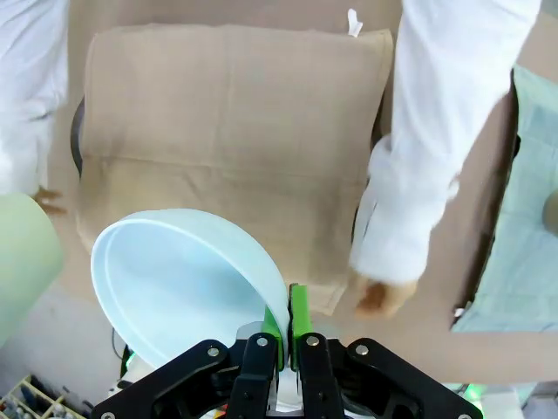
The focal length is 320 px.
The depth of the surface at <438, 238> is 37.1 centimetres.
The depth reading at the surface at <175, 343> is 16.9 centimetres.
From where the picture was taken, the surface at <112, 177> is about 41.7 centimetres away.
